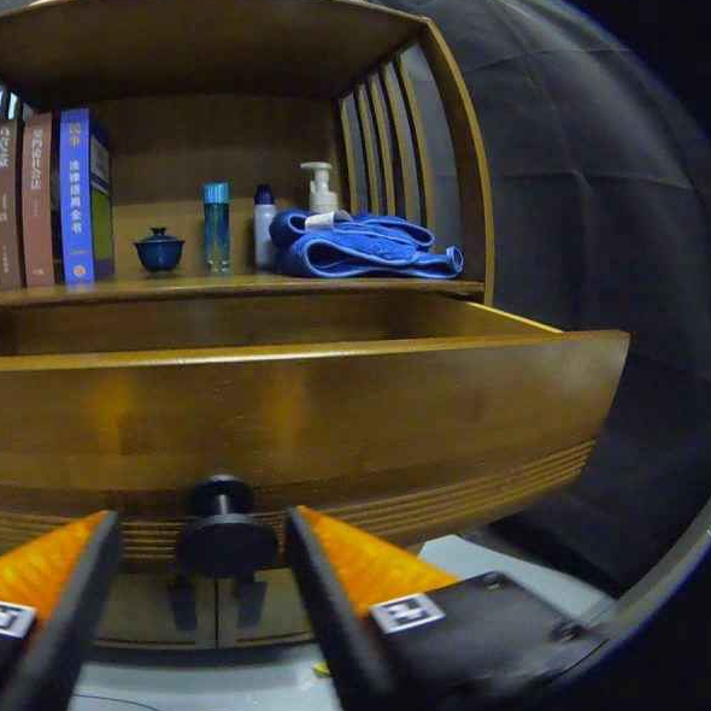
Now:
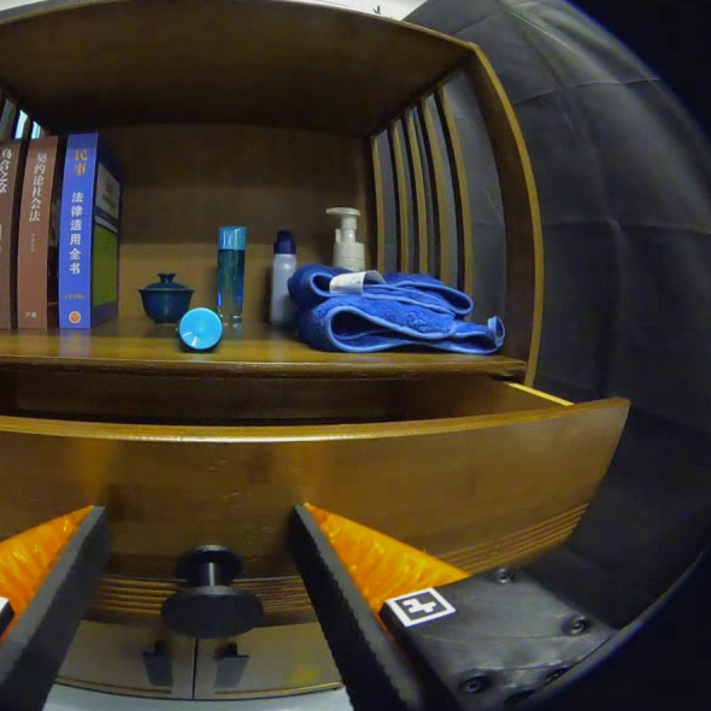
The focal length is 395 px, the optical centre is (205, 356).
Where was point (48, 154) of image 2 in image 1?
[44, 130]
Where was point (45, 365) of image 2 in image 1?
[68, 302]
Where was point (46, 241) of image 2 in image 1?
[48, 206]
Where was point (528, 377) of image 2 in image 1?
[487, 299]
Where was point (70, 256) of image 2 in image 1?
[71, 217]
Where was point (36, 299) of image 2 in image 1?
[43, 258]
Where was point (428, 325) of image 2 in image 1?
[392, 254]
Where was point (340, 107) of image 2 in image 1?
[307, 74]
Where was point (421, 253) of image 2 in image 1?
[388, 200]
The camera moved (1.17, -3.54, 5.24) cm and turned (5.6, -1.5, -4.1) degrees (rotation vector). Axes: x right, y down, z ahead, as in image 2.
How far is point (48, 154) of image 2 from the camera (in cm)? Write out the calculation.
Same point in image 1: (44, 130)
Lens distortion: too large to triangulate
Depth by eye ≈ 38.6 cm
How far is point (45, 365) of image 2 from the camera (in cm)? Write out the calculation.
Same point in image 1: (68, 302)
Lens distortion: too large to triangulate
Depth by eye ≈ 26.0 cm
